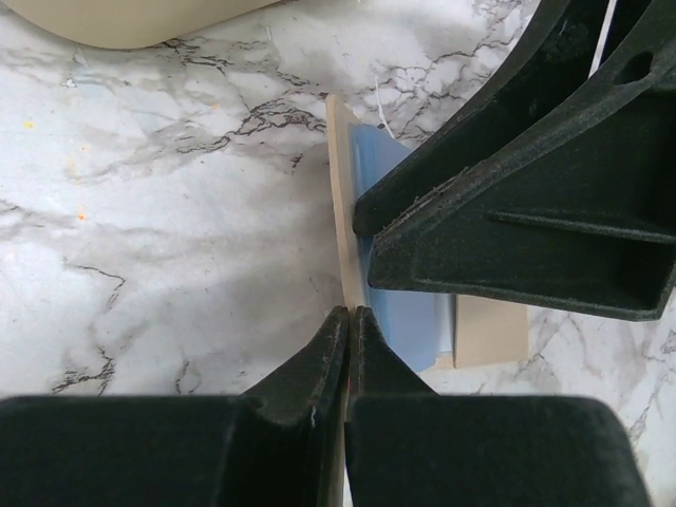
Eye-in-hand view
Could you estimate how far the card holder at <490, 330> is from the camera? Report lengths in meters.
0.230
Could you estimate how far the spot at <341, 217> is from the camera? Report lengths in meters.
0.153
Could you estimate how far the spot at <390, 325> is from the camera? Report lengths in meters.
0.170
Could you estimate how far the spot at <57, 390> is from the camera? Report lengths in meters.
0.146
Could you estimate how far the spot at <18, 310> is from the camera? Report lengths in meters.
0.144
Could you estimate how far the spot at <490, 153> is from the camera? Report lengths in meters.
0.151
